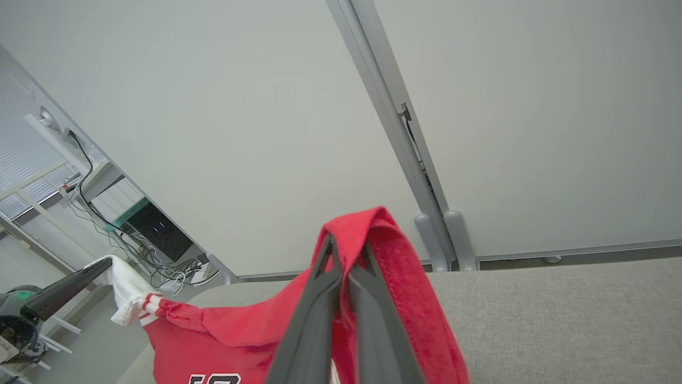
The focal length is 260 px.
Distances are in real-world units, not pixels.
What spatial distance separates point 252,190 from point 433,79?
566mm

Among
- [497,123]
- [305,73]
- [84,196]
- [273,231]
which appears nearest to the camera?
[497,123]

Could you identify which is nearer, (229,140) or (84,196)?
(229,140)

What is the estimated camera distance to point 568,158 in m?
0.42

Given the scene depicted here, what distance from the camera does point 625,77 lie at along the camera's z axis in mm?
336

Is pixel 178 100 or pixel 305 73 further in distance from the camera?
pixel 178 100

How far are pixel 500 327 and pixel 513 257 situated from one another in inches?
16.13

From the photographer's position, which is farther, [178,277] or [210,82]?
[178,277]

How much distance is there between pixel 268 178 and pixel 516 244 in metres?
0.62

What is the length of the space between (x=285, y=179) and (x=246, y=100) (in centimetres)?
20.9

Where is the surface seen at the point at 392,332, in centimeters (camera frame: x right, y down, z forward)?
(1.2, 2.8, 6.2)

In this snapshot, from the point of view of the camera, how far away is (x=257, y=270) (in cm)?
107.7

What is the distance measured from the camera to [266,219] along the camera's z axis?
844 mm

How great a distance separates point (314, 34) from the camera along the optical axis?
0.47 meters

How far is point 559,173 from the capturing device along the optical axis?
442 mm

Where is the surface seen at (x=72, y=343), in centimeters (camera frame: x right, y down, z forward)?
(-192.3, 93.0, 179.3)

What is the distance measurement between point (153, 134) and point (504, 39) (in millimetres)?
898

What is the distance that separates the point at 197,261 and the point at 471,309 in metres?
1.82

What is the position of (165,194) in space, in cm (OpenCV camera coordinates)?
(-64.4, -6.9, 96.2)

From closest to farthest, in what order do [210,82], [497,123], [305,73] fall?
[497,123] → [305,73] → [210,82]

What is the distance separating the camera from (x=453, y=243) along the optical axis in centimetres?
60.2

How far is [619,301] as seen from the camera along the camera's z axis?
21.1cm

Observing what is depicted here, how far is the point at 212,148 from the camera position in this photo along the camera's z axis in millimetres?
733
